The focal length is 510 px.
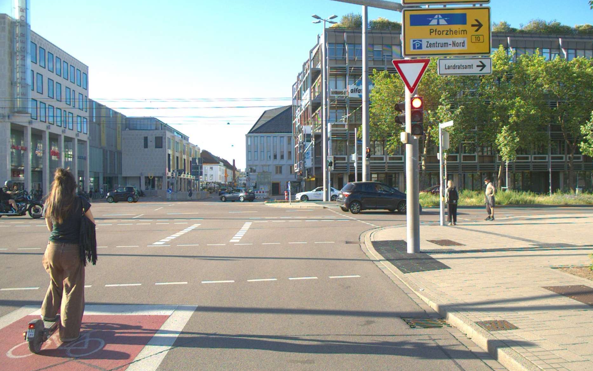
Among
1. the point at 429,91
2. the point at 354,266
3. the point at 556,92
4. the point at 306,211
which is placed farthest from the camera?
the point at 556,92

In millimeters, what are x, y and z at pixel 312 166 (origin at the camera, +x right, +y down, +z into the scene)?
(2136, -2411, 69485)

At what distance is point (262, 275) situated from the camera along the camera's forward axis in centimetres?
855

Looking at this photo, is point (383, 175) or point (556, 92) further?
point (383, 175)

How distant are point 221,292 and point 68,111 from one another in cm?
7953

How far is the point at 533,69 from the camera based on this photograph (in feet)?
182

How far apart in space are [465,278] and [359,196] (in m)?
16.8

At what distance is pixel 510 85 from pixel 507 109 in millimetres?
5717

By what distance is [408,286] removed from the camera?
7.78 meters

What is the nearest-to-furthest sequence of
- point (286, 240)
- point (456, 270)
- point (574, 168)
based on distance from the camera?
point (456, 270) < point (286, 240) < point (574, 168)

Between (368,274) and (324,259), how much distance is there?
1.81 meters

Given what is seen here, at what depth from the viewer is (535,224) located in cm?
1753

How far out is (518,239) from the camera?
43.1 feet

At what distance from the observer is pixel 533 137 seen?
57.6 meters

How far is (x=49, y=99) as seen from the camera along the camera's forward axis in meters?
71.8

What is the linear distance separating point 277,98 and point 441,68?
78.0ft

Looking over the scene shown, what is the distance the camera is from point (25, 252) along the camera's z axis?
11.5m

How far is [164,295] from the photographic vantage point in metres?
7.04

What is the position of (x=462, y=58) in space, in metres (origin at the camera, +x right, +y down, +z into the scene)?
(3.58, -2.60, 11.00)

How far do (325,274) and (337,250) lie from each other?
127 inches

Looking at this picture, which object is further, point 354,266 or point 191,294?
point 354,266

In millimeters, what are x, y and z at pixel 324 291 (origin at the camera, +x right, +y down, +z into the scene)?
(400, 1447, 7395)

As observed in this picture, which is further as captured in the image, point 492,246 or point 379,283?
point 492,246
